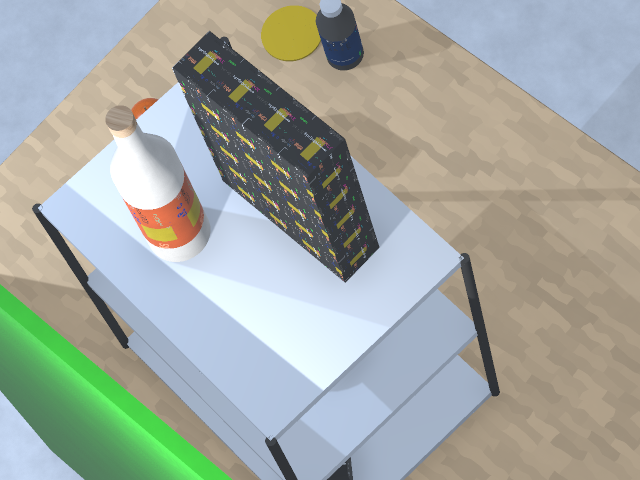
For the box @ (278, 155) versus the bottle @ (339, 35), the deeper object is the bottle.
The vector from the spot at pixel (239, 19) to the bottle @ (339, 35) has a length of 0.2 m.
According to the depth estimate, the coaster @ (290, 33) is 3.2 m from the camera.
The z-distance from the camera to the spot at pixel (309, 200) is 2.3 m.
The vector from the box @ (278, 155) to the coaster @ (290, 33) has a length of 0.9 m.
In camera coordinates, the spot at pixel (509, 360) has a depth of 2.9 m.
